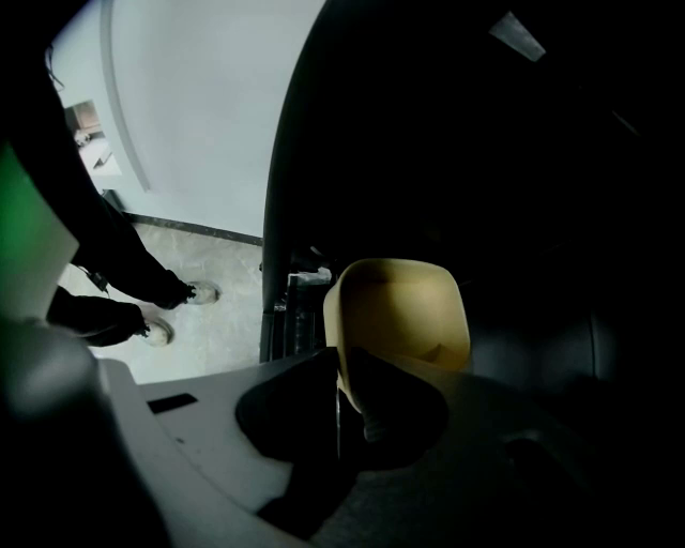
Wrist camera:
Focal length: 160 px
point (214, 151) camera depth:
0.34 m
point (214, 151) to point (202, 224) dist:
0.44 m
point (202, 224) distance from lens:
0.63 m
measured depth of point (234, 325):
0.62 m
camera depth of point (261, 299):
0.72 m
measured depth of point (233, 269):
0.71 m
